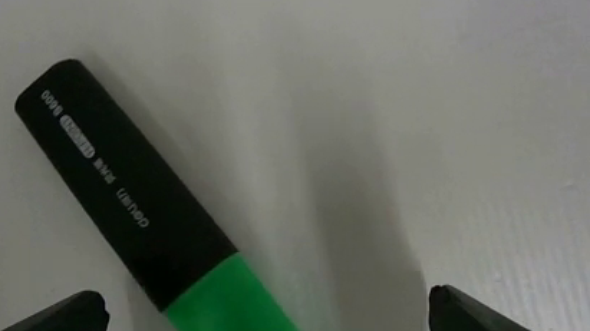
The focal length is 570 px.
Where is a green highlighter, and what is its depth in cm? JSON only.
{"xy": [183, 260], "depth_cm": 14.5}
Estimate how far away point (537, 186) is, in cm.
15.4
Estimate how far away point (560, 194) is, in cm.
15.3
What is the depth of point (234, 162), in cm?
16.2
